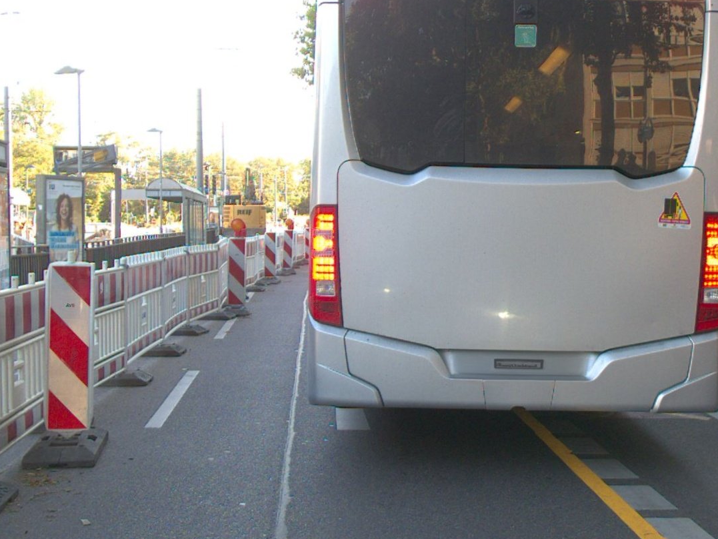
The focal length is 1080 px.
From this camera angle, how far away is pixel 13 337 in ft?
22.4

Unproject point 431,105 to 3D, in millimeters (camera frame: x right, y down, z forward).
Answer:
(424, -911, 6246)

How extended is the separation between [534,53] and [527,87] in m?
0.19

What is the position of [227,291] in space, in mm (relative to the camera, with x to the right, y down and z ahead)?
(-2128, 329, 17624)

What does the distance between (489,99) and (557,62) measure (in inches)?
17.5

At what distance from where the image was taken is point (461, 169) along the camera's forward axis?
6.19 m

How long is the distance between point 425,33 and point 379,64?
0.32 metres

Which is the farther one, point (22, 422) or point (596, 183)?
point (22, 422)

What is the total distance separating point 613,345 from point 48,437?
3.53 metres

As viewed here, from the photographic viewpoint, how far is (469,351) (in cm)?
629

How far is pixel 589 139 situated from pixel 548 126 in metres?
0.26

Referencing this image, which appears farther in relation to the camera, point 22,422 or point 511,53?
point 22,422

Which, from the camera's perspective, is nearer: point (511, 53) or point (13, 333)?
point (511, 53)

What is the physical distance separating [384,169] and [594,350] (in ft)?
5.37

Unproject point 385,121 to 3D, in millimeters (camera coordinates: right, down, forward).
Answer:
(152, -824, 6258)

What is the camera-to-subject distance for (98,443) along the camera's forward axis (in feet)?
23.2

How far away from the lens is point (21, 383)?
6889 millimetres

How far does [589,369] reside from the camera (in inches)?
248

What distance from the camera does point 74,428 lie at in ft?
23.2

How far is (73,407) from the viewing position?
707 centimetres

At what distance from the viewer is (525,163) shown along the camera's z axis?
20.5 feet
